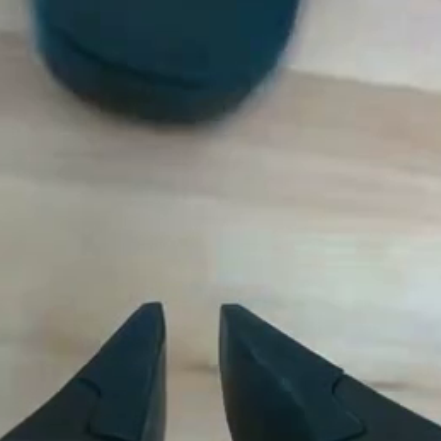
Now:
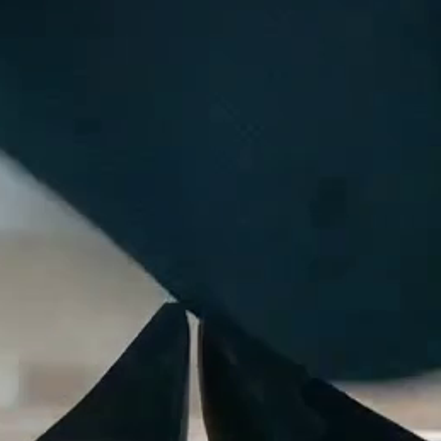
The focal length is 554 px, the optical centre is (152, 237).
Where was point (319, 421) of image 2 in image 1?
on the gripper
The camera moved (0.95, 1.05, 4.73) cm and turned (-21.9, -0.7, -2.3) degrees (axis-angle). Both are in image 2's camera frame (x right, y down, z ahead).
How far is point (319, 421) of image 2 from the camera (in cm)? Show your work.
Match in image 1: it moves with the camera, so can't triangulate
Depth: about 6.3 cm
